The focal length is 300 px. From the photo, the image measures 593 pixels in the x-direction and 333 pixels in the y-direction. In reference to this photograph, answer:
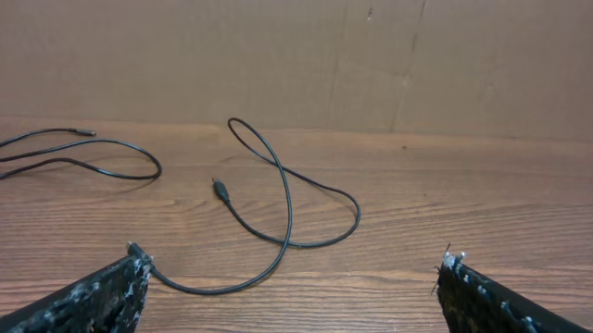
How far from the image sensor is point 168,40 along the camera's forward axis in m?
0.522

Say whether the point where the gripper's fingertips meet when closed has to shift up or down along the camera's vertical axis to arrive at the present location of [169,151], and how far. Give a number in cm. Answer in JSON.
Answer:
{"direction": "up", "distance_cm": 6.0}

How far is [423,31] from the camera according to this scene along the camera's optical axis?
1.848 feet

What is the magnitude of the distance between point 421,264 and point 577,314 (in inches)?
5.82

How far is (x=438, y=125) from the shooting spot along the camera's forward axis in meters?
0.661

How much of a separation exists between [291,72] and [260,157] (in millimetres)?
184

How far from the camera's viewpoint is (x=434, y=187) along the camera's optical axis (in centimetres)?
47.6

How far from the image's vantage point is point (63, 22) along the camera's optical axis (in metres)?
0.494

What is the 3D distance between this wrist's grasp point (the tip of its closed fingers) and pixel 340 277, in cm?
22.8

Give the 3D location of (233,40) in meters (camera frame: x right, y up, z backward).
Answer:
(-0.115, 0.226, -0.534)

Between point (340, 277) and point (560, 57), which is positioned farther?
point (560, 57)

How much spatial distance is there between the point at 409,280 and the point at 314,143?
318 mm

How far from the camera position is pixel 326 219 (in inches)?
15.07

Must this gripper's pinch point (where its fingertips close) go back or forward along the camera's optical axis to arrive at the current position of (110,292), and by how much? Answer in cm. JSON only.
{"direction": "back", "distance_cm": 1.8}

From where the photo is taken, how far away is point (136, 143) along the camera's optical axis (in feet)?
1.663

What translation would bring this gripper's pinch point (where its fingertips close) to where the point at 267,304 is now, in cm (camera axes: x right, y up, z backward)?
(-2.7, -9.1, -17.6)

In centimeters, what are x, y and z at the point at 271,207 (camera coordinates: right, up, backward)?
(-3.5, -5.3, -39.3)

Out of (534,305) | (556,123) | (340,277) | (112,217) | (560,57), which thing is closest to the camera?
(534,305)

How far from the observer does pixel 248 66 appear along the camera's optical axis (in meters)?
0.558

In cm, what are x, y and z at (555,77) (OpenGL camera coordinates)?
(55.2, 19.3, -63.8)

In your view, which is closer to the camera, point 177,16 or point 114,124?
point 177,16

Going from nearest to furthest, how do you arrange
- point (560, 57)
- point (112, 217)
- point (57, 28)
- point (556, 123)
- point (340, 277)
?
point (340, 277), point (112, 217), point (57, 28), point (560, 57), point (556, 123)

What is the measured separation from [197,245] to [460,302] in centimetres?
28.8

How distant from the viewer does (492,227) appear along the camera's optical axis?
39.9 cm

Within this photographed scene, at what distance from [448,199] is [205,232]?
0.348m

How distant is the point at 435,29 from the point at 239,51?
370 millimetres

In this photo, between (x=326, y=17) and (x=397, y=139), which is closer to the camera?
(x=326, y=17)
